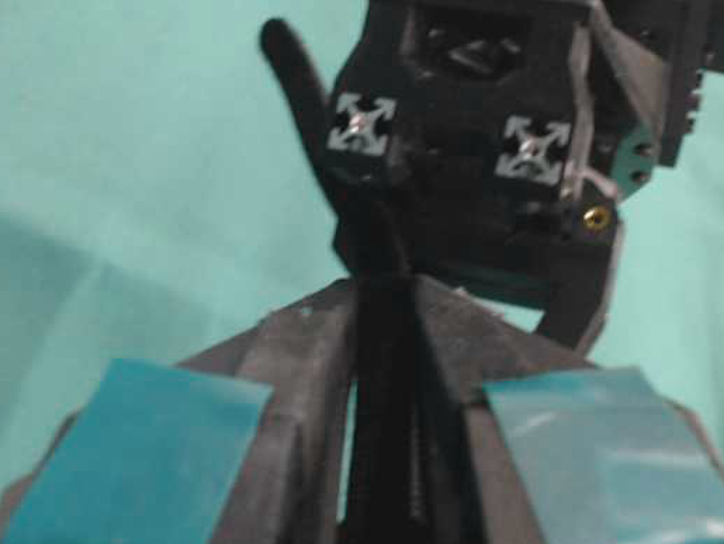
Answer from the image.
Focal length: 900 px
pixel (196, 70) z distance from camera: 37.7 cm
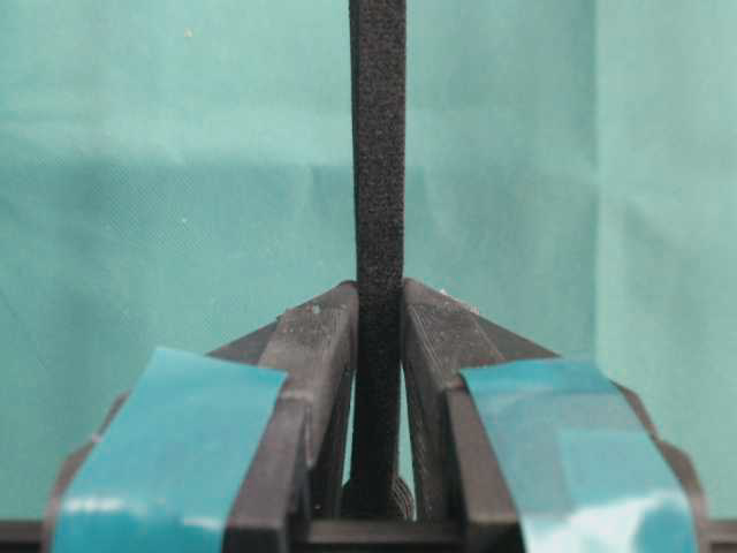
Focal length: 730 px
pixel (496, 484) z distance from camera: 7.0 cm
